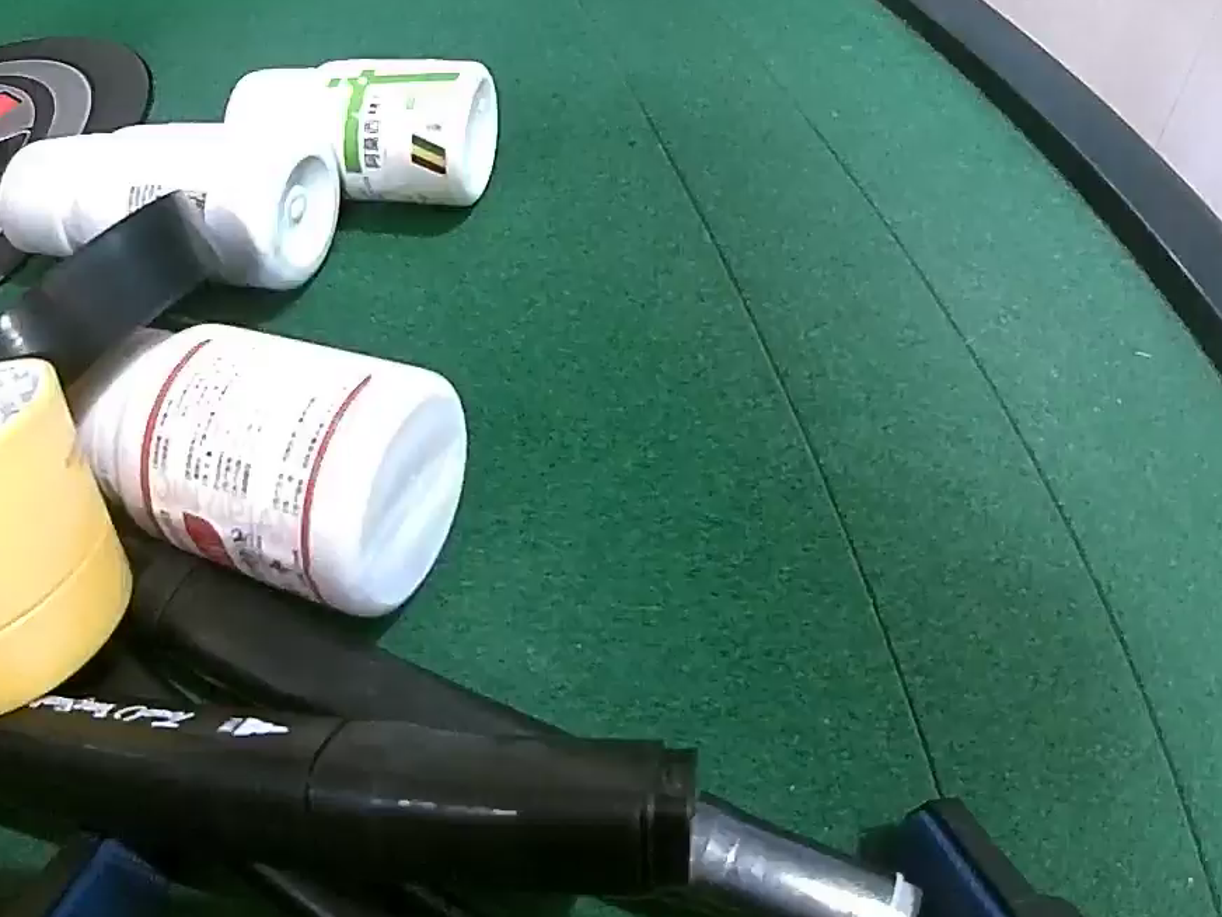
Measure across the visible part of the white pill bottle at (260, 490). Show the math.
Actual size ≈ 3.4 cm
Opposite edges: (240, 572), (298, 339)
Size in the image = sqrt((298 - 240)^2 + (572 - 339)^2) = 240 px
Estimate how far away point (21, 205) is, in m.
0.162
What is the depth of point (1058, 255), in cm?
19.0
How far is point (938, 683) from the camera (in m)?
0.125
